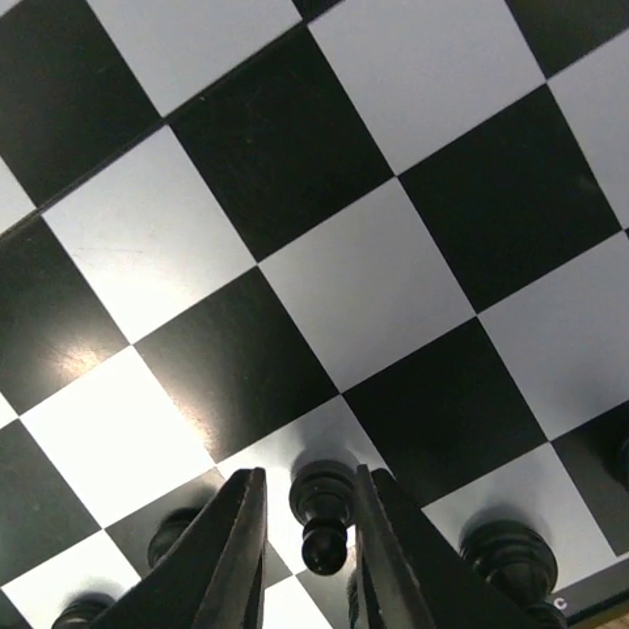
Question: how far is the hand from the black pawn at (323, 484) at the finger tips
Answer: 0.4 in.

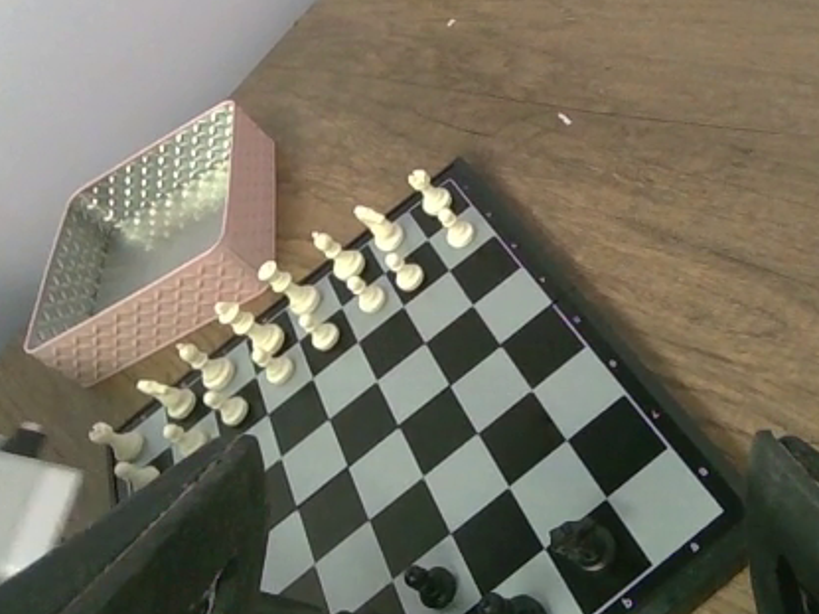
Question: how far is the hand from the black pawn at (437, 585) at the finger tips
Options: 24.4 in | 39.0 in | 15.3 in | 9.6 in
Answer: 9.6 in

